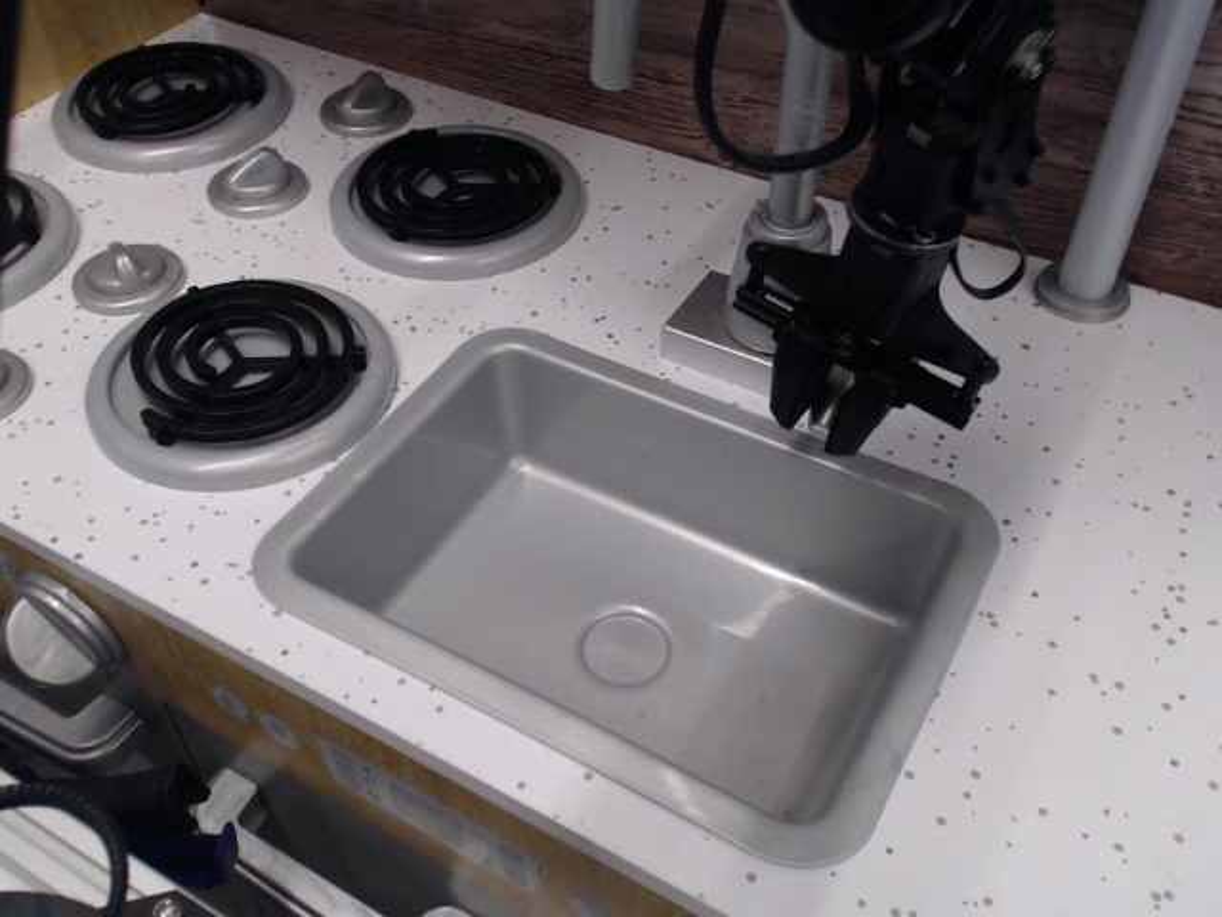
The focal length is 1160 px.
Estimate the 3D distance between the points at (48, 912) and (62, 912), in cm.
0.3
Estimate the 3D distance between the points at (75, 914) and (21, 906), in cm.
1.3
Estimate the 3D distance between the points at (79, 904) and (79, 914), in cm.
0.2
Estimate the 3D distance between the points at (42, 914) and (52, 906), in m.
0.002
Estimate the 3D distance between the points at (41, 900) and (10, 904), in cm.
0.7
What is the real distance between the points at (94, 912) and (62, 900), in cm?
0.8
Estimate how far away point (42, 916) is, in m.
0.257
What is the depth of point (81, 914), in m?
0.257
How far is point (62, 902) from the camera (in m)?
0.259
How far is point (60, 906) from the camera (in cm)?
25.9
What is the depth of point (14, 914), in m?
0.257
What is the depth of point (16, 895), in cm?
26.0
